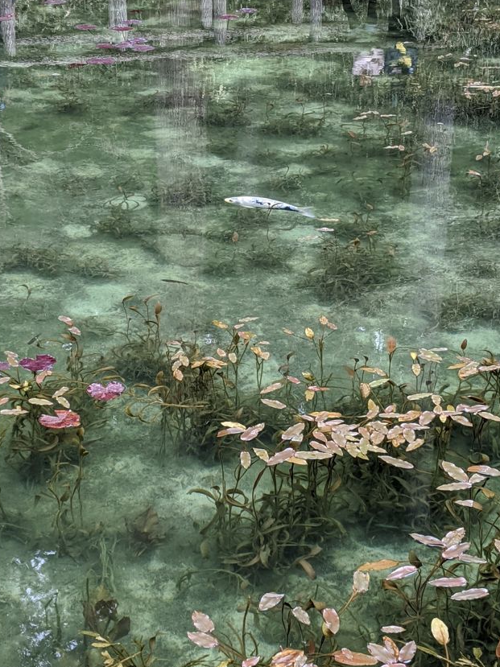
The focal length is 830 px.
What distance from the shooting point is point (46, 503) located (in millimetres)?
3118

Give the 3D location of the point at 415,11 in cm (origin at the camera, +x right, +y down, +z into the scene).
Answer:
(225, -439, 1126)

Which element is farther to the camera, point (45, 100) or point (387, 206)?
point (45, 100)

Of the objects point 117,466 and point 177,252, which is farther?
point 177,252

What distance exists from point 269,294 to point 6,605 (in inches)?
91.7

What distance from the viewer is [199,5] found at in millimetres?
11671

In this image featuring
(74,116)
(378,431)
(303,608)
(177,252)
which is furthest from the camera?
(74,116)

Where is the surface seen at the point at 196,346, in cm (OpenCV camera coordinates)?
(-26, 6, 392)

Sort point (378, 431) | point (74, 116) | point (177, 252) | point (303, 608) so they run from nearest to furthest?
point (303, 608)
point (378, 431)
point (177, 252)
point (74, 116)

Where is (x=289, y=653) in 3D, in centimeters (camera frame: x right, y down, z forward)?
(10, 84, 218)

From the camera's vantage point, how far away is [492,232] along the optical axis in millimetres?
5241

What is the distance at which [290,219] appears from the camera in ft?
17.7

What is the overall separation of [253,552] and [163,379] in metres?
1.11

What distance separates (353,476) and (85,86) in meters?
6.09

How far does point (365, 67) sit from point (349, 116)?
1.83 metres

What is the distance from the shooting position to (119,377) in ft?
11.9

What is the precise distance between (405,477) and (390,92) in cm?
556

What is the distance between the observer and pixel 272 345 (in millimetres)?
4101

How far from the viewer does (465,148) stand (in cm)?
661

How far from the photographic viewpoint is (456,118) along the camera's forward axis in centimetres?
727

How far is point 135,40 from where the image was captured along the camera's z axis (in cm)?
980

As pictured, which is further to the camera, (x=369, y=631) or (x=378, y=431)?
(x=378, y=431)

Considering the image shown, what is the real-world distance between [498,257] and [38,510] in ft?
10.4
